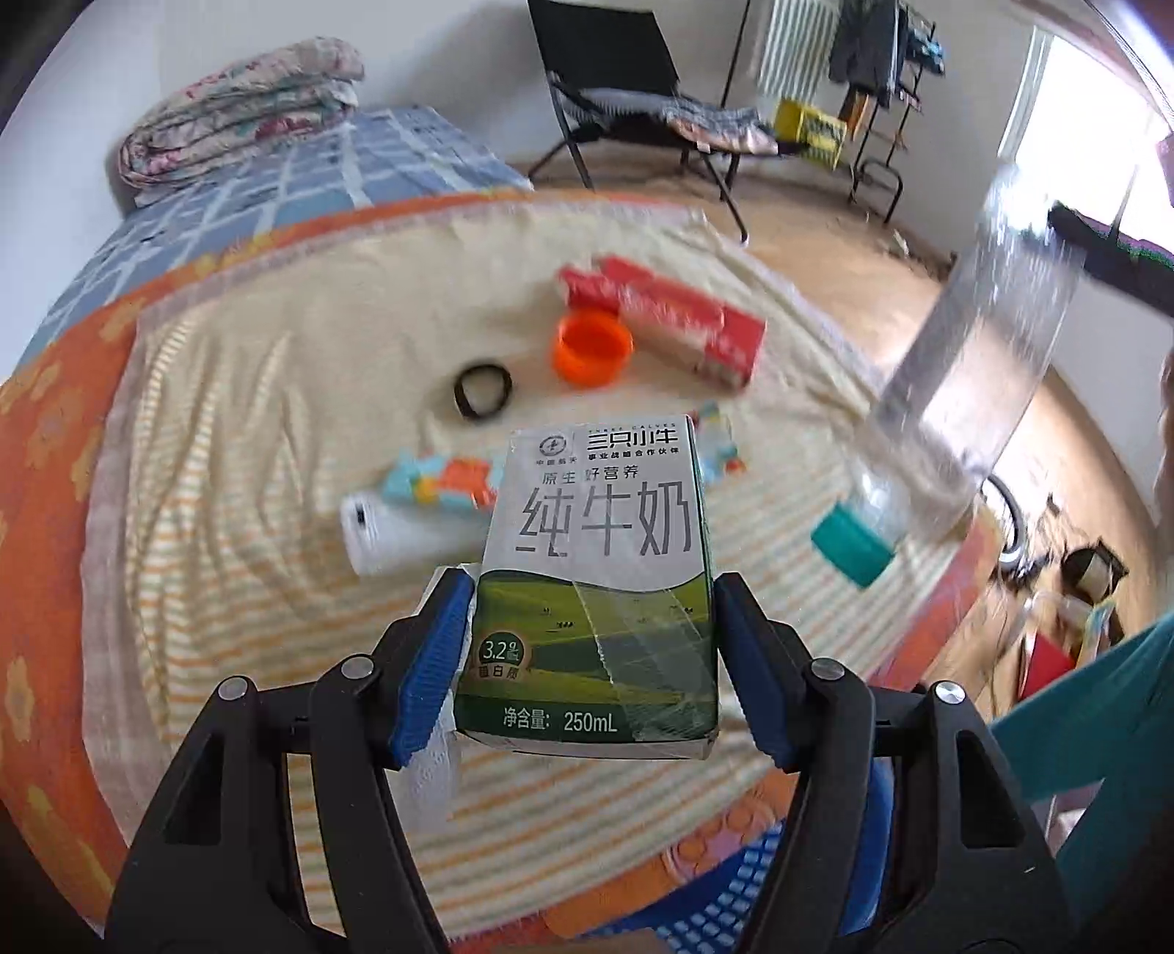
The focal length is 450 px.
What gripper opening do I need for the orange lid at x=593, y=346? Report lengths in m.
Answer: about 0.047 meters
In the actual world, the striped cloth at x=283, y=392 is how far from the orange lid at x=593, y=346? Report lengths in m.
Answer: about 0.200 meters
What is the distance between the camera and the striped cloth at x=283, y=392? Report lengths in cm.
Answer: about 23.0 centimeters
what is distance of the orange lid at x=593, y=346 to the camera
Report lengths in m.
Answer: about 0.282 meters
